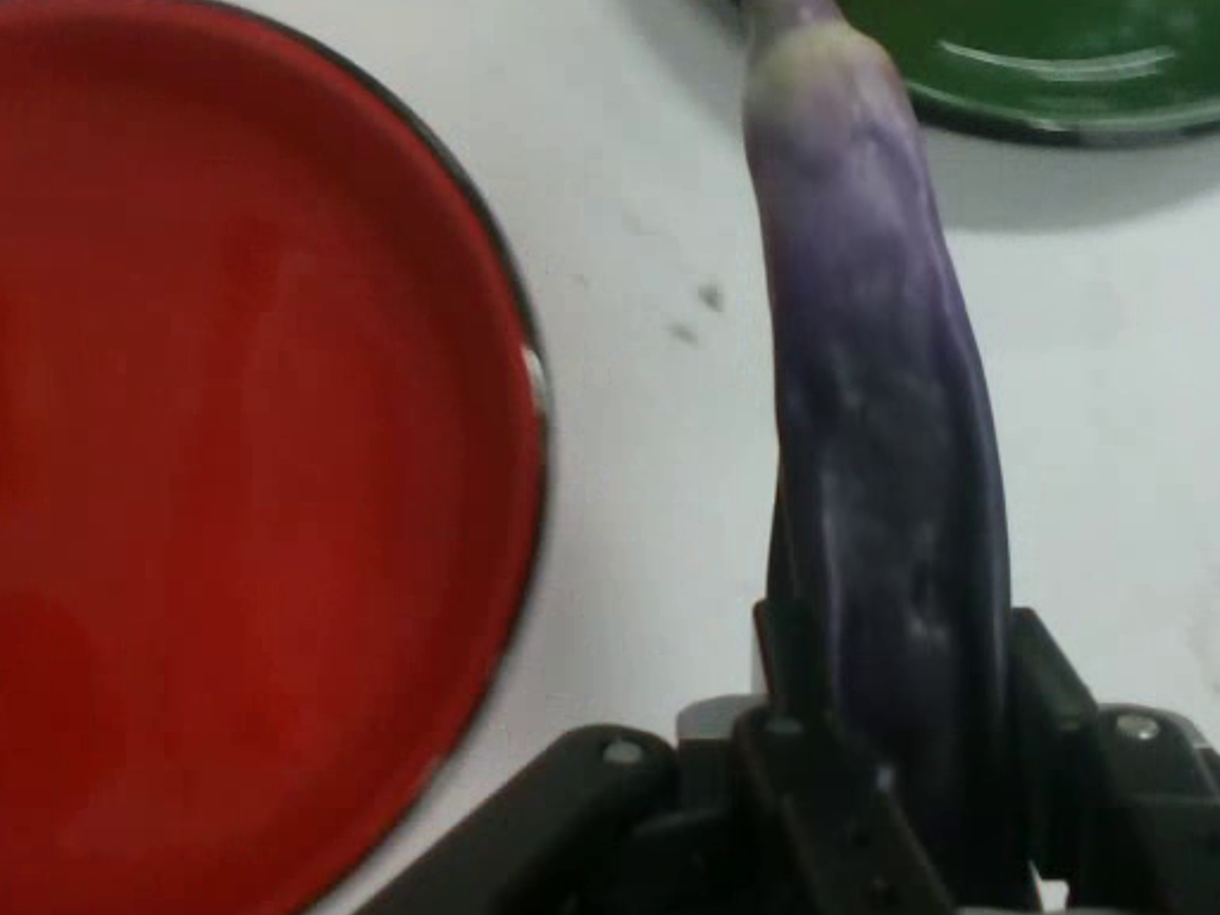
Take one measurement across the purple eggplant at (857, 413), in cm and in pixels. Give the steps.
Actual span ≈ 2.4 cm
Endpoints: (777, 420), (988, 402)
Span in pixels = √((988 - 777)² + (420 - 402)²) = 212 px
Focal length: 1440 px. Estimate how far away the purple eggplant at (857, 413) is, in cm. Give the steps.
Depth = focal length · actual span / span in pixels = 1440 · 2.4 / 212 = 16.3 cm
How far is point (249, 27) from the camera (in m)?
0.350
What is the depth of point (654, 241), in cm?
36.6
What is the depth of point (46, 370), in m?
0.363
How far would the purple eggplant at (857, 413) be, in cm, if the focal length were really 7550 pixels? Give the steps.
Depth = focal length · actual span / span in pixels = 7550 · 2.4 / 212 = 85.5 cm
